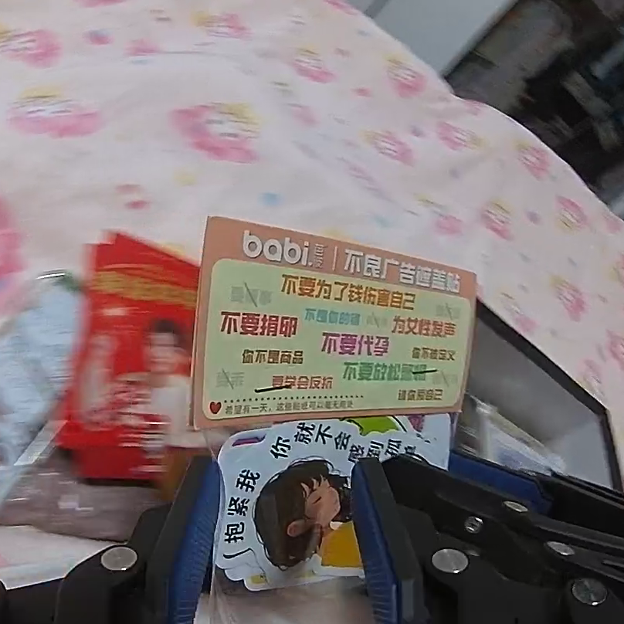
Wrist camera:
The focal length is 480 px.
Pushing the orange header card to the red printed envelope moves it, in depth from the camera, farther
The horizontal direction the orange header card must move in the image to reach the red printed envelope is left.
